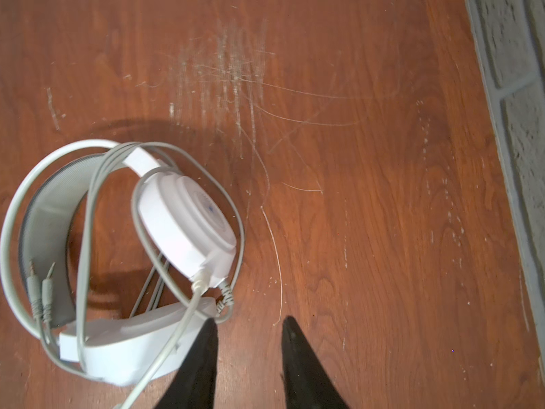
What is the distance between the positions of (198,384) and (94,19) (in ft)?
1.243

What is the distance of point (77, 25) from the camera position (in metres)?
0.253

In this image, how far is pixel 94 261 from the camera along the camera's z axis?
0.761ft

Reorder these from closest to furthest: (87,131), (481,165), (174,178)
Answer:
(174,178), (87,131), (481,165)

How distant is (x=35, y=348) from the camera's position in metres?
0.222

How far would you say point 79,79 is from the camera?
9.75 inches

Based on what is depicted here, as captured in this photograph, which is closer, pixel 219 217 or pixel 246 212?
pixel 219 217

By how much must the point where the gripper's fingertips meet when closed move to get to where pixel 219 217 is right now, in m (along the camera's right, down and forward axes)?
(-0.034, -0.038, 0.094)

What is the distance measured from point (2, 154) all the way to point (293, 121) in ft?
1.115

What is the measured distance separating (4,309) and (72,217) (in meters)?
0.117

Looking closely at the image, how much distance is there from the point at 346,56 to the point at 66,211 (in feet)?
1.138

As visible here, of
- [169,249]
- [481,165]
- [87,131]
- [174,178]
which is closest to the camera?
[169,249]

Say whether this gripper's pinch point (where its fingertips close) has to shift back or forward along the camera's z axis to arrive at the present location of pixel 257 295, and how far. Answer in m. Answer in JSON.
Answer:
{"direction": "forward", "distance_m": 0.146}

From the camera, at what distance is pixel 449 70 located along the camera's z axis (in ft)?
0.901

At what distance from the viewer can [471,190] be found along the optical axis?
265 millimetres

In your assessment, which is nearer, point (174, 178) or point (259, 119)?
point (174, 178)

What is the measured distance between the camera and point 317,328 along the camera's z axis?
24.2 cm

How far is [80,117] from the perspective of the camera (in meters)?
0.244

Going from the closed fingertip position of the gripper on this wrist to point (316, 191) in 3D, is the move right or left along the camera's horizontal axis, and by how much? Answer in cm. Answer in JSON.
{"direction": "right", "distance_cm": 5.7}

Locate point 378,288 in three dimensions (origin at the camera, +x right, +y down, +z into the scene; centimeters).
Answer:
(10.7, 8.1, 25.0)

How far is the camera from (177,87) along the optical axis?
0.254 metres

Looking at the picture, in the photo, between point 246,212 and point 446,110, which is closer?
point 246,212

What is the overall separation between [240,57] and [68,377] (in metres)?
0.375

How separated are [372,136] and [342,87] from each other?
2.44 inches

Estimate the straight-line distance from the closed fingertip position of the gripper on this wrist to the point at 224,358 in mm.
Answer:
175

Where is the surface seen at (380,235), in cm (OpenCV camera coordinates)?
(11.1, 3.0, 25.4)

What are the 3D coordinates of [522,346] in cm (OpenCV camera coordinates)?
(24.1, 13.0, 25.5)
